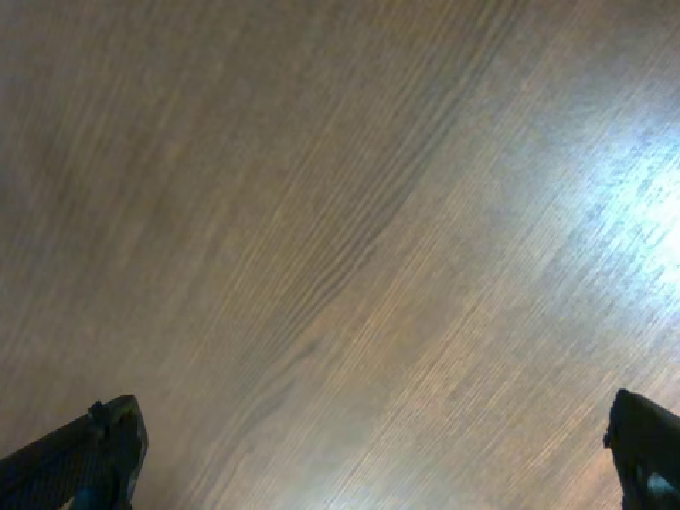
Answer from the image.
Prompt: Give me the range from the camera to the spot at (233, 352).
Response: approximately 31.6 cm

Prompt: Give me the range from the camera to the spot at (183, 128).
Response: approximately 27.9 cm

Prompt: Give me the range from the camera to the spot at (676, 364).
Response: approximately 30.0 cm

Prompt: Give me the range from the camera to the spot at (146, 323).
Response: approximately 31.4 cm

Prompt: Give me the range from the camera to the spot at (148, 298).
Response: approximately 30.9 cm

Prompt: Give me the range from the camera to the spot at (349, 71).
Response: approximately 26.4 cm

